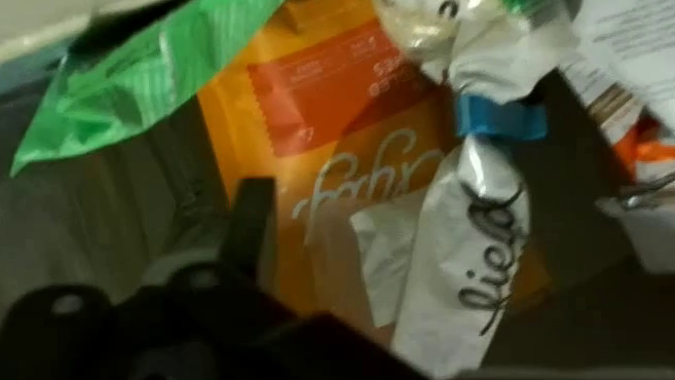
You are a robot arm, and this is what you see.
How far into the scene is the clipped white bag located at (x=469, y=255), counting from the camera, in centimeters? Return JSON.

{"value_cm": 25.5}

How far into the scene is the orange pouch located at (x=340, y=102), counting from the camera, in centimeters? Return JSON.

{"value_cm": 25.3}

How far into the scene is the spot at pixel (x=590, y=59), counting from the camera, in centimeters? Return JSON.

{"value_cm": 27.5}

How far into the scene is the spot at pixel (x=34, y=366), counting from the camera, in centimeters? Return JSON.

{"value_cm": 9.6}

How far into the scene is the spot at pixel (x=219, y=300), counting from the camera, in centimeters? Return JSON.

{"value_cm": 11.2}

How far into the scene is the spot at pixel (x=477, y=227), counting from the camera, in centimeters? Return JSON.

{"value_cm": 25.4}

